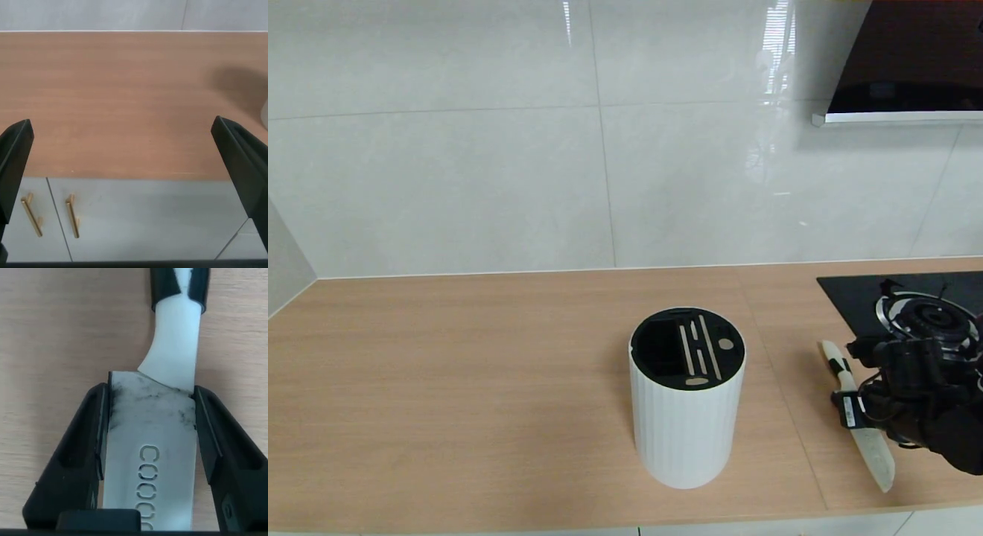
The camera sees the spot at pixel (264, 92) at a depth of 22.8 inches.
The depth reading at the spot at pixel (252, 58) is 28.3 inches.
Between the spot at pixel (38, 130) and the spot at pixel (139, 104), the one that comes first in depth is the spot at pixel (38, 130).
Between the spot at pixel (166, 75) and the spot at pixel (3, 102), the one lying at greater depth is the spot at pixel (166, 75).
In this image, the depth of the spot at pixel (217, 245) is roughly 26.1 inches.
